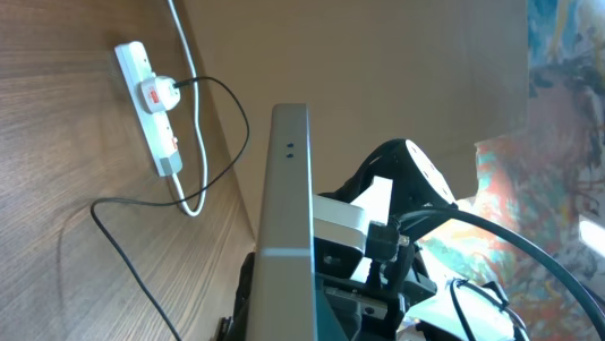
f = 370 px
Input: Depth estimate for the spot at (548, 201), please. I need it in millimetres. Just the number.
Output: 2736
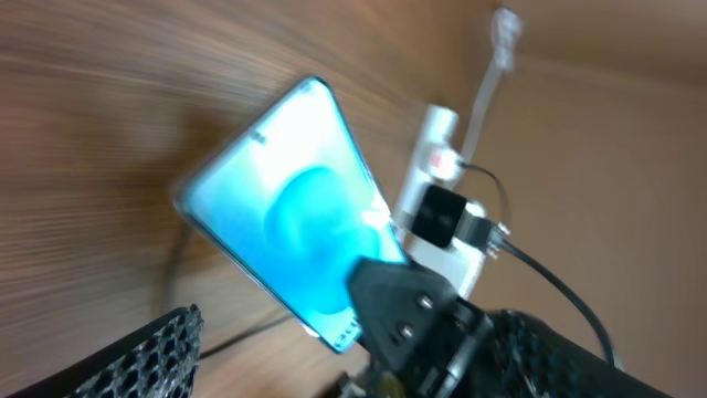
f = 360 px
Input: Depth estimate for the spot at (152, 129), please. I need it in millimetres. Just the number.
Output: 188
